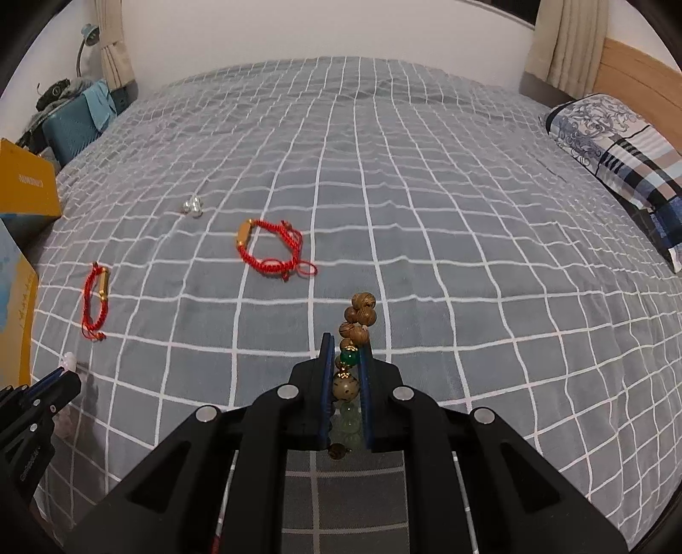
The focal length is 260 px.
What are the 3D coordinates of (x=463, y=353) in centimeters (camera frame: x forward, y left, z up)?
(15.6, -7.5, -4.9)

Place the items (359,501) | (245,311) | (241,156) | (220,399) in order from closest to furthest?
1. (359,501)
2. (220,399)
3. (245,311)
4. (241,156)

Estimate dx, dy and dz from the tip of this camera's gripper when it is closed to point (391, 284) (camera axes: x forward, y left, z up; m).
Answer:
(0.056, -0.029, 0.032)

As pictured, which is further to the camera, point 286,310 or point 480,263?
point 480,263

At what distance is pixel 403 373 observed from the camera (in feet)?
0.482

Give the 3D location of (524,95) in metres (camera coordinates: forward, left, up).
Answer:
(0.743, -0.769, 0.802)

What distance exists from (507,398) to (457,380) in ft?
0.127

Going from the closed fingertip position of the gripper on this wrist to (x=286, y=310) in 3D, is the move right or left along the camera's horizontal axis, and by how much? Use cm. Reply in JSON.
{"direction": "left", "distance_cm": 4.2}

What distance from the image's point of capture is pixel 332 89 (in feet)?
1.906

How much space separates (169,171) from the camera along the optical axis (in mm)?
308

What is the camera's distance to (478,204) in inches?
10.32

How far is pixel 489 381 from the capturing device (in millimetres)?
143

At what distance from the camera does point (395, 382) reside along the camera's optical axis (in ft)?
0.289

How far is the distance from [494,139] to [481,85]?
521 millimetres

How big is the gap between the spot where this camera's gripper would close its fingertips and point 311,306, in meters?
0.053

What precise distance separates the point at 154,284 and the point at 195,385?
0.098 m

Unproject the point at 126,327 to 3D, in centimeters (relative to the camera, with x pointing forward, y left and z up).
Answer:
(14.8, 17.3, -3.9)

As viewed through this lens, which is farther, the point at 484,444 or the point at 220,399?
the point at 220,399

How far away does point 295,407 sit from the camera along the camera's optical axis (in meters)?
0.074

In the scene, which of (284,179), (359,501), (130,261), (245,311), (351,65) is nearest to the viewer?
(359,501)

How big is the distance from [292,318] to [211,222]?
136mm

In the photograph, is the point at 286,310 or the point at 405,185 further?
the point at 405,185

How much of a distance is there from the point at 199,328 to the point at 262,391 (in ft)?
0.206

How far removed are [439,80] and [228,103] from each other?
660mm

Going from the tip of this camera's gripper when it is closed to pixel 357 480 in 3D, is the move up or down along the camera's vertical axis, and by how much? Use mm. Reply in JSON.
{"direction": "down", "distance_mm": 70}

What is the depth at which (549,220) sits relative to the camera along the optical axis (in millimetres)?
255

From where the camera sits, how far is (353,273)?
191 millimetres
